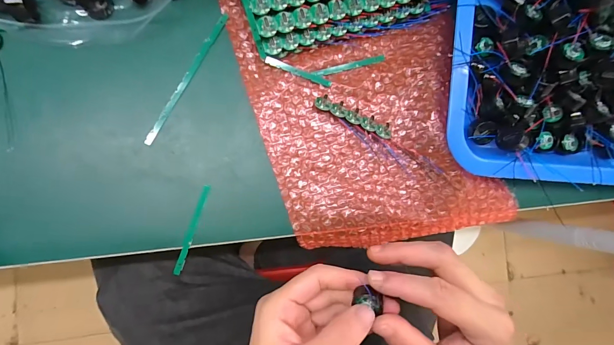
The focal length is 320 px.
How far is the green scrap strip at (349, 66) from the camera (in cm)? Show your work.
Edges: (315, 74), (385, 57)
True size ~ 6.0 cm
Size in pixels = sqrt((385 - 315)**2 + (74 - 57)**2) = 72 px
Depth = focal length * true size / size in pixels = 320 * 6.0 / 72 = 26.7 cm
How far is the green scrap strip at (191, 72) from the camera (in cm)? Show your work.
Edges: (226, 14), (146, 145)
True size ~ 12.3 cm
Size in pixels = sqrt((226 - 146)**2 + (145 - 14)**2) = 153 px
Depth = focal length * true size / size in pixels = 320 * 12.3 / 153 = 25.7 cm
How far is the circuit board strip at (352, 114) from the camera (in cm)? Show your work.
Edges: (315, 99), (391, 133)
True size ~ 6.9 cm
Size in pixels = sqrt((391 - 315)**2 + (133 - 99)**2) = 83 px
Depth = focal length * true size / size in pixels = 320 * 6.9 / 83 = 26.6 cm
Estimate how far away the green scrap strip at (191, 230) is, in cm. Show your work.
Edges: (206, 185), (175, 275)
True size ~ 7.5 cm
Size in pixels = sqrt((206 - 175)**2 + (275 - 185)**2) = 95 px
Depth = focal length * true size / size in pixels = 320 * 7.5 / 95 = 25.3 cm
